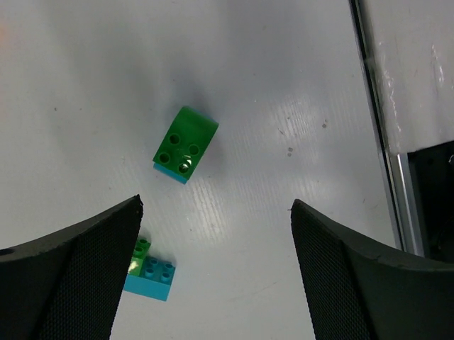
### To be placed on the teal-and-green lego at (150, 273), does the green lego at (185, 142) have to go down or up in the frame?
Down

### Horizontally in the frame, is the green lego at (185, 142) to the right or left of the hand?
Left

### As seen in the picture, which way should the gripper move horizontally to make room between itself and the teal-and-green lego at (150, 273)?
Right

